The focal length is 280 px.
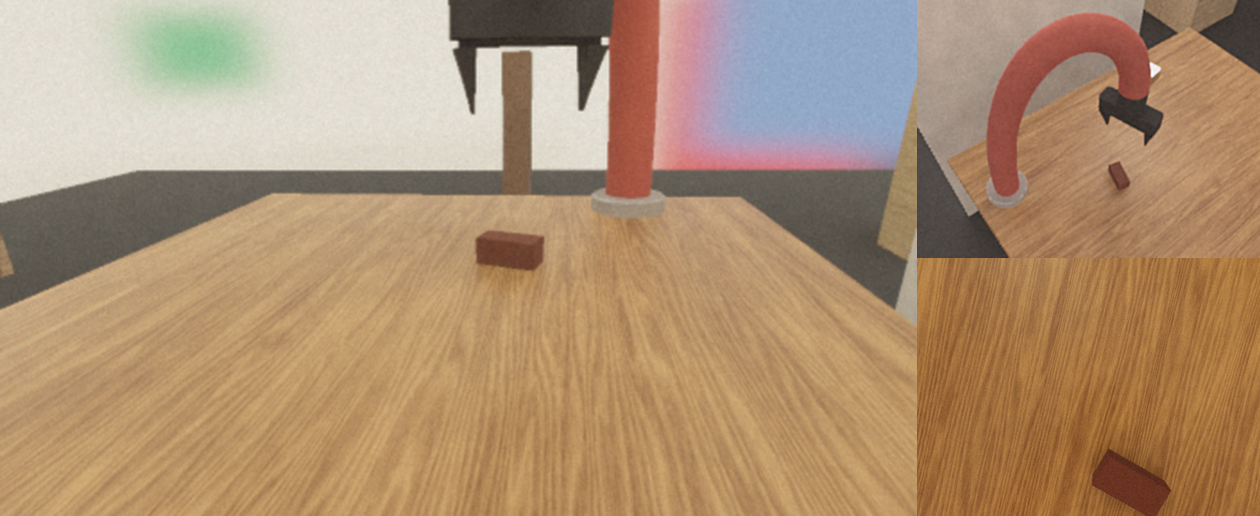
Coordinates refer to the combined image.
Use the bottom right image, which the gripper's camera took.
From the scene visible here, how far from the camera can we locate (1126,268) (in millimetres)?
241

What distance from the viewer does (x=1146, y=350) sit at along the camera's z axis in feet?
0.792

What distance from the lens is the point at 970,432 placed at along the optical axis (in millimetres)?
248

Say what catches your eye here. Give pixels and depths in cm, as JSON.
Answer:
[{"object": "block", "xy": [1130, 483], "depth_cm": 21.7}]

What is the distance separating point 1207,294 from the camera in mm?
239

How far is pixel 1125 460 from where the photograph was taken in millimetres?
232

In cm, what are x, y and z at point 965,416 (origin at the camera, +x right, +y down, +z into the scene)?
(-10.6, 2.6, 24.8)

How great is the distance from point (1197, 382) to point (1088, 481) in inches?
5.10

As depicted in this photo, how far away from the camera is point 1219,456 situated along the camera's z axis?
0.788 ft

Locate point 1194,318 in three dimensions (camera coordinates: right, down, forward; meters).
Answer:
(0.091, -0.059, 0.239)

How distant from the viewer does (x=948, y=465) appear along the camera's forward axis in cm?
25.0

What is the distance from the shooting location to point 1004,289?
245 mm
